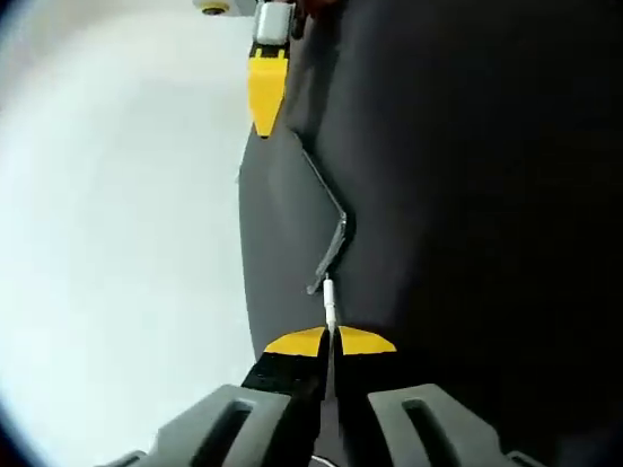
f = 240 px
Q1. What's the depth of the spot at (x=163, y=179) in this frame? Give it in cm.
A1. 52.6 centimetres

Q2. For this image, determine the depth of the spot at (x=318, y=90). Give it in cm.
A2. 19.3 centimetres

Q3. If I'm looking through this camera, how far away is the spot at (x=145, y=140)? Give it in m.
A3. 0.541 metres

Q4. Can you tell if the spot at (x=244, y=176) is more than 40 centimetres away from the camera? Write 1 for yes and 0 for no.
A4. 1

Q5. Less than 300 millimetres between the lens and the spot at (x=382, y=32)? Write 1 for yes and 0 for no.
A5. 1

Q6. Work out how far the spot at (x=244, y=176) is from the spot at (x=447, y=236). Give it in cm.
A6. 52.6 centimetres

